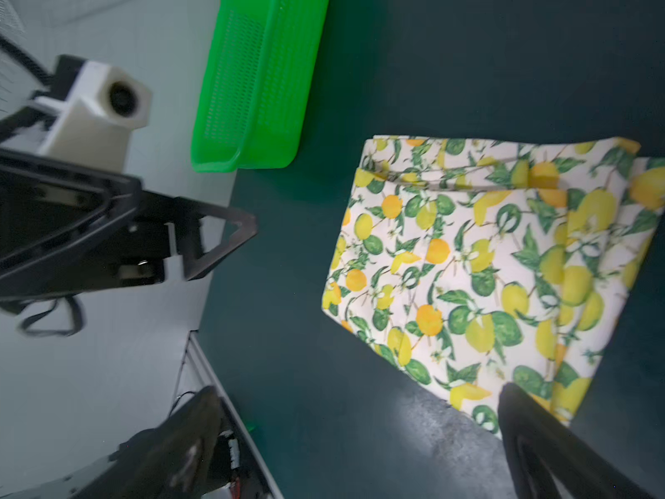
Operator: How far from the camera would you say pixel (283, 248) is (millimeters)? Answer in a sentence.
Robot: The distance from the camera to pixel (283, 248) comes out to 459 mm.
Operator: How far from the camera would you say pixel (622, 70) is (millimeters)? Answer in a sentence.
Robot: The distance from the camera to pixel (622, 70) comes out to 167 mm.
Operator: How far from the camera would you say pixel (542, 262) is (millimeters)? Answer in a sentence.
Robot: The distance from the camera to pixel (542, 262) comes out to 170 mm.
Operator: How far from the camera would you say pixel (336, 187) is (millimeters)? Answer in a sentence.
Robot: The distance from the camera to pixel (336, 187) comes out to 378 mm.
